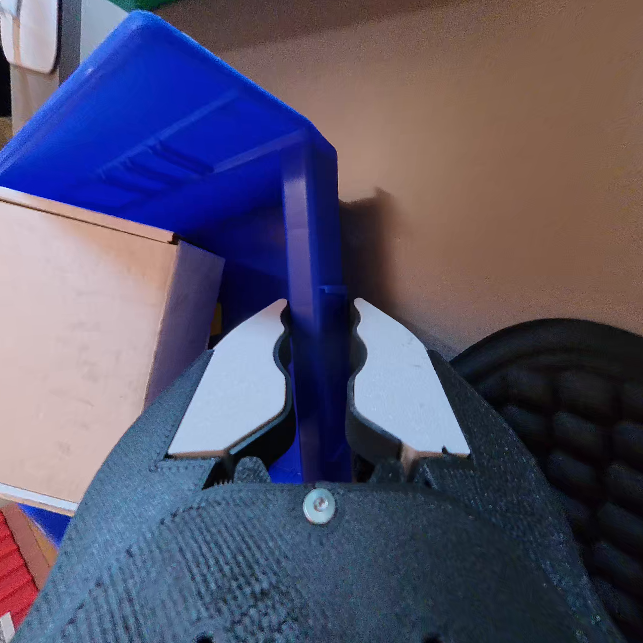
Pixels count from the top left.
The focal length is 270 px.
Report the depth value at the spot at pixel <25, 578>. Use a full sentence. The distance from the camera to the spot at pixel <25, 578> is 424mm.
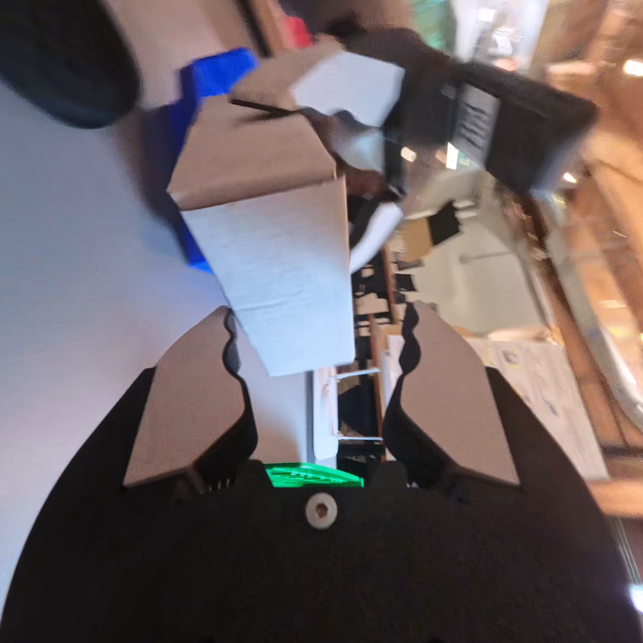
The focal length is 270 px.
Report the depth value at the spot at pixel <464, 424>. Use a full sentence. The distance from the camera to the spot at pixel <464, 424> is 69mm.
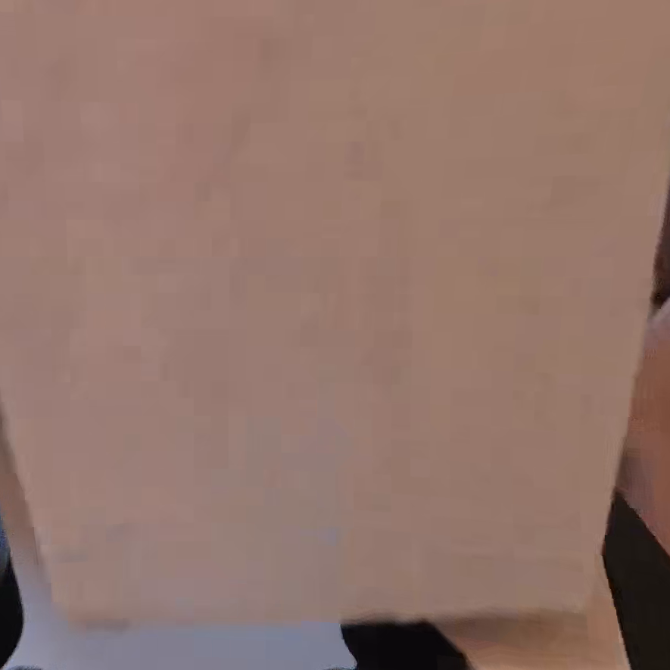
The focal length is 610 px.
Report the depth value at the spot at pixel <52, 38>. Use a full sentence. The distance from the camera to the spot at pixel <52, 38> is 36mm.
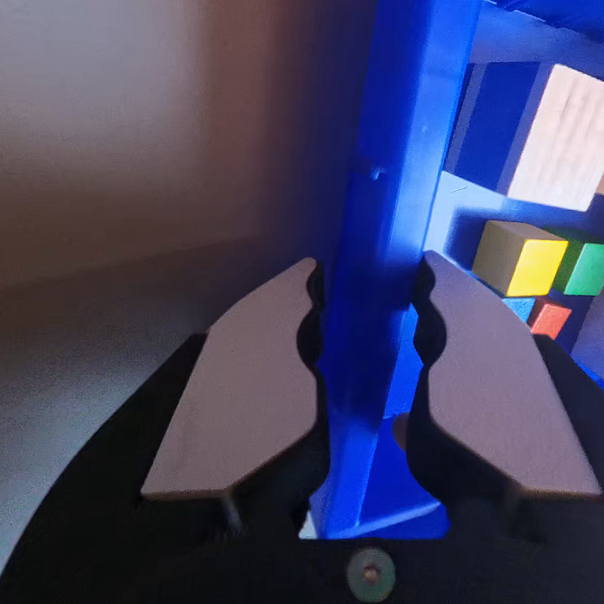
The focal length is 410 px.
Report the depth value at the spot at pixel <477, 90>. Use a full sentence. The distance from the camera to the spot at pixel <477, 90> is 131mm.
